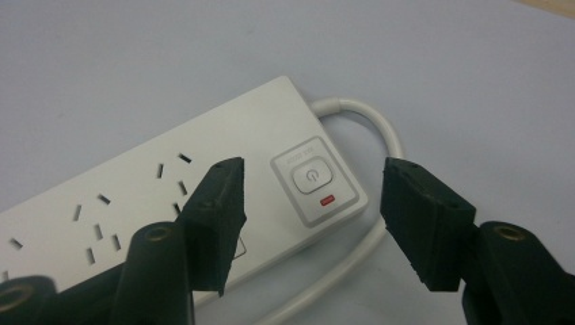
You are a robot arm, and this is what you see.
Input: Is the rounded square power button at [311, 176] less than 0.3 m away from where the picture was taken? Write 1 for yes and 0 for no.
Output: 1
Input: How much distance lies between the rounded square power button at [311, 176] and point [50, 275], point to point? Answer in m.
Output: 0.128
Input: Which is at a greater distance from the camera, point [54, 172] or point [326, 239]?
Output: point [54, 172]
